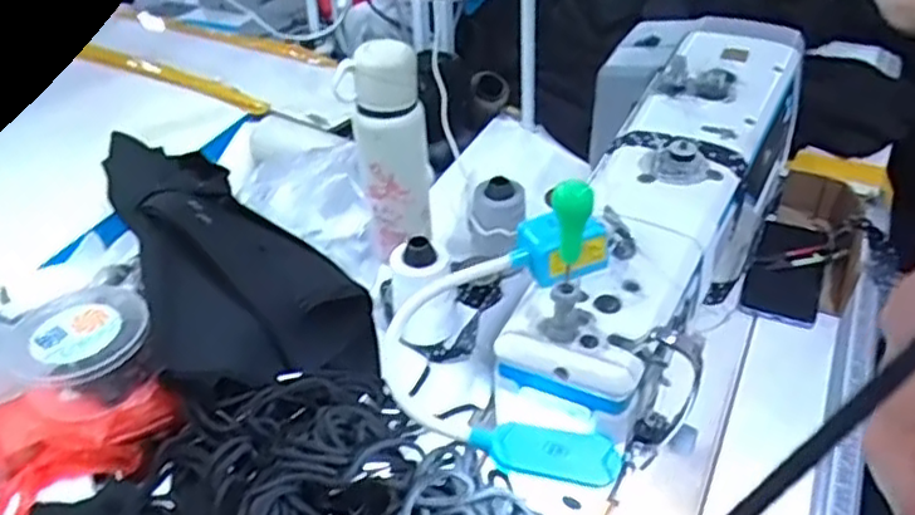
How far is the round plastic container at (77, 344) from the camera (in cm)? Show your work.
Edge pixels: (0, 344), (148, 344)
Actual size ≈ 13.4 cm
Apparent size = 148 − 0 = 148 px
Focal length ≈ 770 px
Distance from the camera = focal length × actual size / apparent size = 770 × 13.4 / 148 = 69.7 cm
